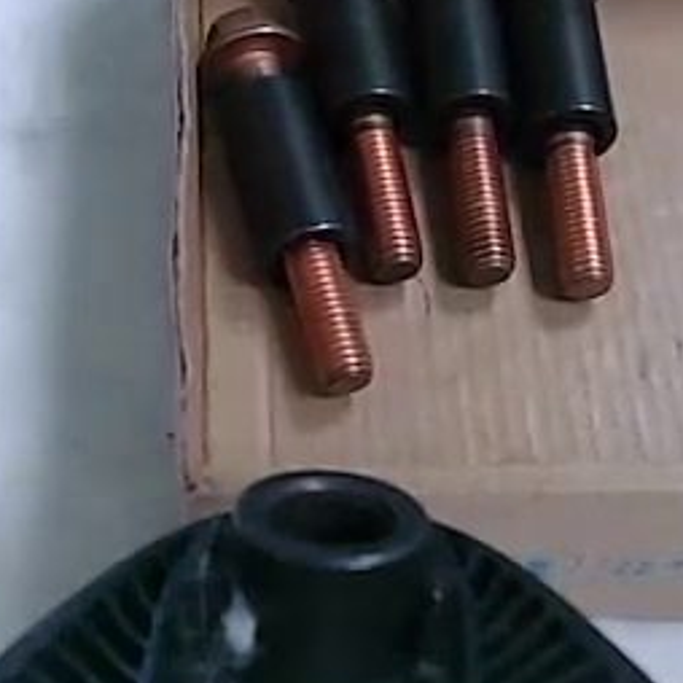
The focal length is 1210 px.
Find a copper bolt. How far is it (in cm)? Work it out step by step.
Position in the image: (574, 165)
Endpoints: (570, 132), (586, 300)
Size in pixels = √((586 − 570)² + (300 − 132)²) = 169 px
Physical size ≈ 3.1 cm
Distance = focal length × physical size ÷ size in pixels = 1210 × 3.1 ÷ 169 = 22.2 cm
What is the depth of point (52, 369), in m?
0.202
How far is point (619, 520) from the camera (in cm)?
15.2
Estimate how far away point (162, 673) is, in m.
0.107
